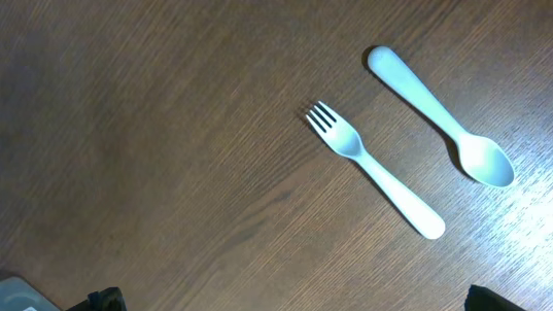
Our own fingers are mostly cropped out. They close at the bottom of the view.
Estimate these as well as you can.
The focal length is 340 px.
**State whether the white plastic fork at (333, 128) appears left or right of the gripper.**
Right

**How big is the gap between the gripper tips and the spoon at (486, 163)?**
10.2 inches

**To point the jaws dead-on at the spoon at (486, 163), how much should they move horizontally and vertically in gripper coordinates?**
Right: 6.6 inches, then down: 1.2 inches

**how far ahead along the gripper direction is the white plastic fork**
8.4 inches

